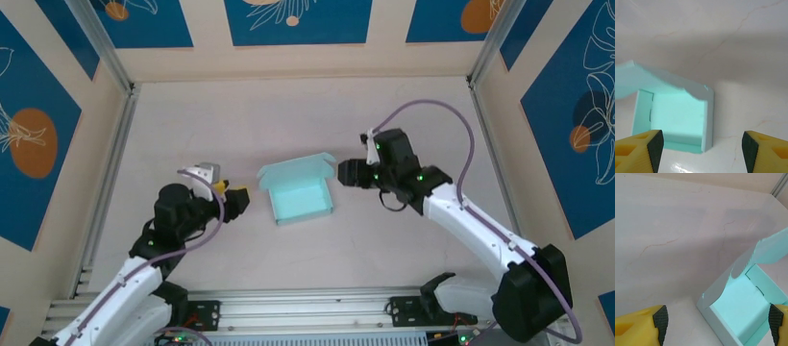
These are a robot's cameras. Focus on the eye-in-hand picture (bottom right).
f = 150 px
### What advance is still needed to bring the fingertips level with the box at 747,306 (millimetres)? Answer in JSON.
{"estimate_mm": 159}

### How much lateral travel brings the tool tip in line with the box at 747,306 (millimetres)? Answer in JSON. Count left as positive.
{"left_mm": -59}

